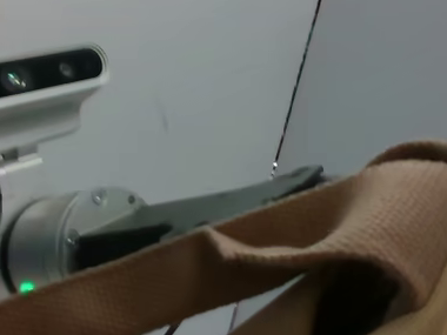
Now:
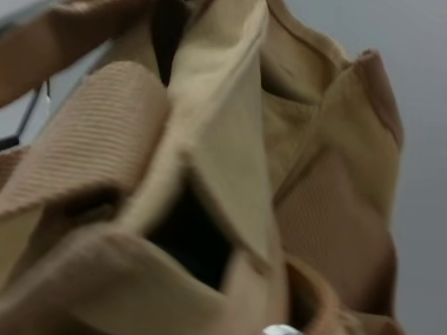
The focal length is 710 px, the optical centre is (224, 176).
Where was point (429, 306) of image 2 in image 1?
out of view
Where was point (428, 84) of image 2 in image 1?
out of view
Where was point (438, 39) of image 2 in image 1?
out of view
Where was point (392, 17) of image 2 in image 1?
out of view
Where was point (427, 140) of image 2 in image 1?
out of view
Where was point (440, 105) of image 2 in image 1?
out of view
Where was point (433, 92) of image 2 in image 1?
out of view
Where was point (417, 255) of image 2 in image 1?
out of view
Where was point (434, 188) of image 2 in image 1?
out of view
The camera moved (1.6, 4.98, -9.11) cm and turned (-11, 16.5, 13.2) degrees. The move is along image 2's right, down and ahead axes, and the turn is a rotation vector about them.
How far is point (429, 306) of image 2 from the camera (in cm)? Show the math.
In image 1: out of view, so can't triangulate
Estimated depth ~ 64.9 cm
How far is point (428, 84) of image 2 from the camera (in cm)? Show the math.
In image 1: out of view, so can't triangulate
Estimated depth ~ 64.3 cm
